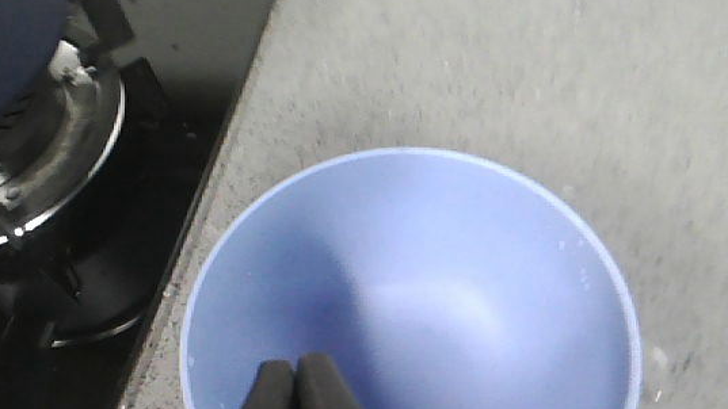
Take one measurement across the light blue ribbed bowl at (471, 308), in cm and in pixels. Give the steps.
True span ≈ 14.8 cm
Edges: (206, 262), (637, 399)
Span in the image = √((637 - 206)² + (399 - 262)²) = 452 px
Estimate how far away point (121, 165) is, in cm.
37.6
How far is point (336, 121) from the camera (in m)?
0.372
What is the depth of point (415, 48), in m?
0.392
